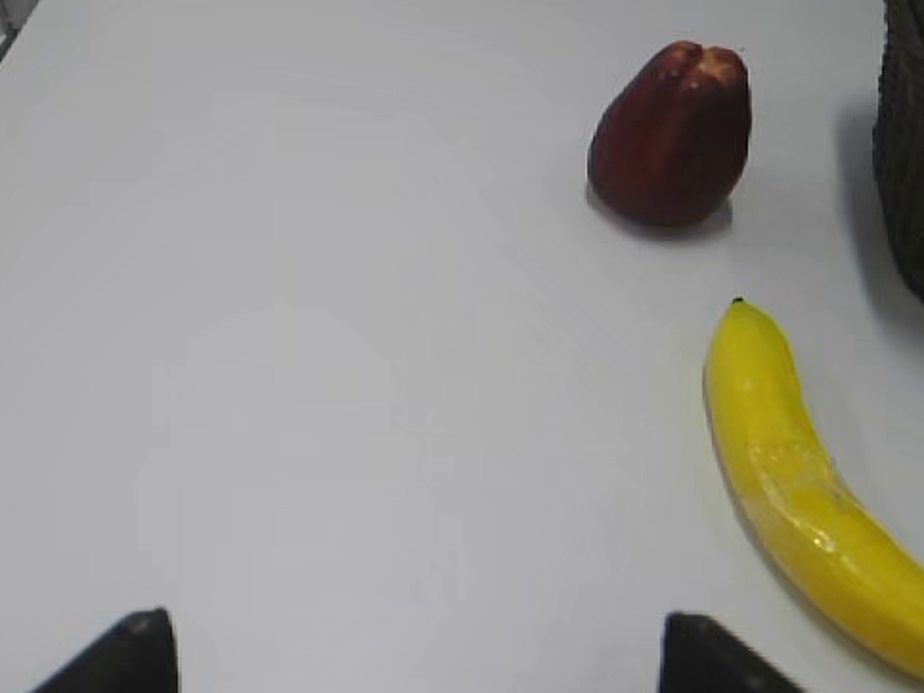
Edge to edge, the dark red apple spans 0.071 m.
The dark red apple has a depth from the camera of 0.449 m.
The camera sees the banana at a depth of 0.368 m.
